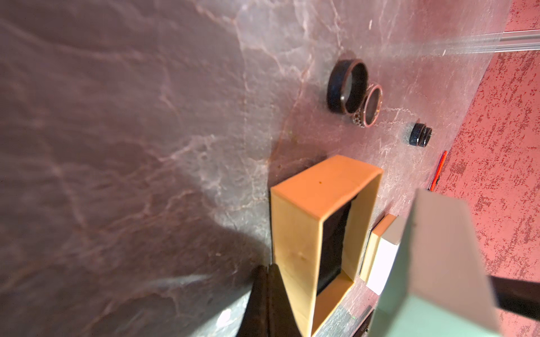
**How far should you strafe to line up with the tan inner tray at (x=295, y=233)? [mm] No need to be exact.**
Right: 11 millimetres

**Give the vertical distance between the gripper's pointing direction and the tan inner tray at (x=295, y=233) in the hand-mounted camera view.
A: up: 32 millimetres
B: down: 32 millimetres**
A: up: 32 millimetres

